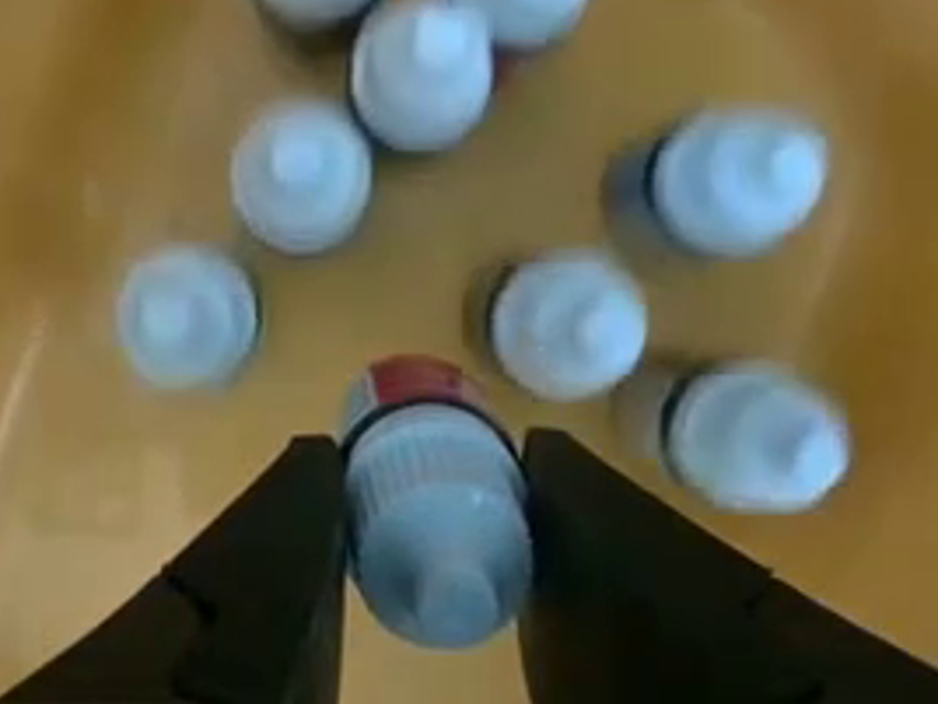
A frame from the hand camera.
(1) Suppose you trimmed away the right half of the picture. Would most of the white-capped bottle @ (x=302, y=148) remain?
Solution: Yes
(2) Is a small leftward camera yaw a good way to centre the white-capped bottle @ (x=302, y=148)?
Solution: Yes
